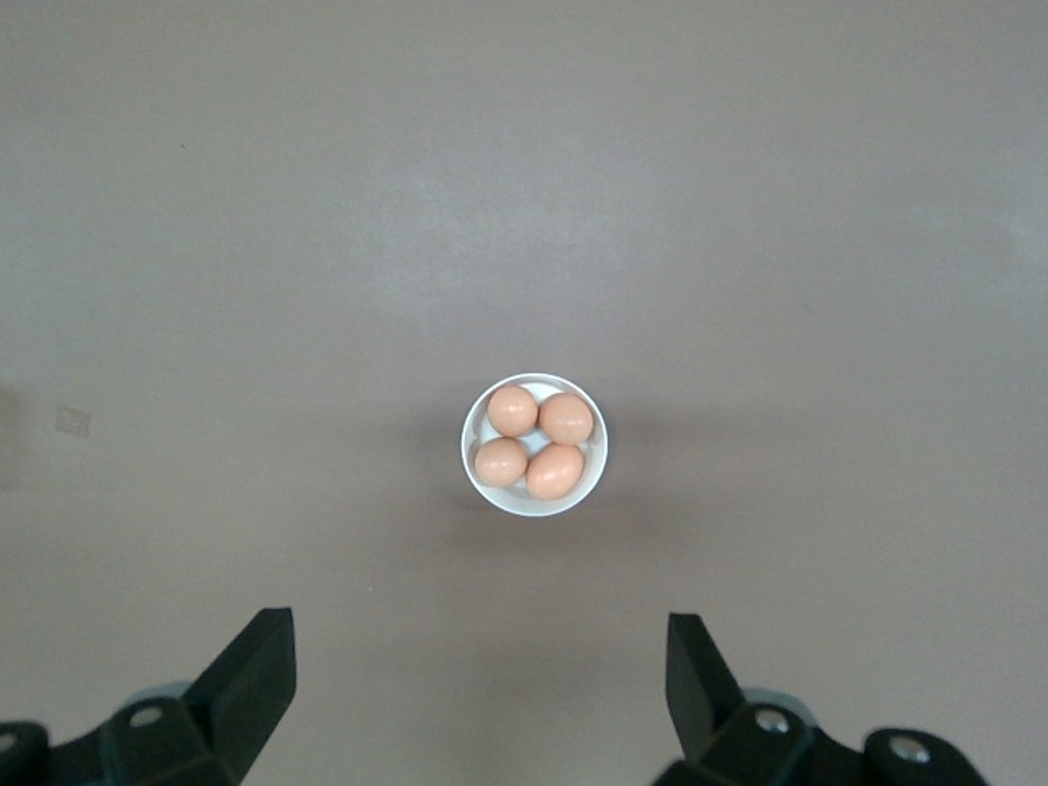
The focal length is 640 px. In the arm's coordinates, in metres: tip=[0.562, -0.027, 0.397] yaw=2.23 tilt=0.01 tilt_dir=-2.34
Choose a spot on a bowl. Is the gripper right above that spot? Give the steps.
Bowl: pixel (492, 495)
Spot straight below the gripper: (511, 425)
Error right in the image: about -0.017 m
Error up in the image: about -0.060 m
Image right, in the arm's axes = (cos(yaw), sin(yaw)) = (cos(2.23), sin(2.23)) = (-0.612, 0.790)
Image up, in the arm's axes = (-sin(yaw), cos(yaw)) = (-0.790, -0.612)
Move = error right * image right + error up * image up = -0.017 * (-0.612, 0.790) + (-0.060) * (-0.790, -0.612) = (0.058, 0.023) m
New position = tip + move = (0.562, -0.027) + (0.058, 0.023) = (0.620, -0.004) m
Length of the move = sqrt(0.058^2 + 0.023^2) = 0.062 m
Lined up (within 0.02 m)? 0.062 >= 0.02, so no
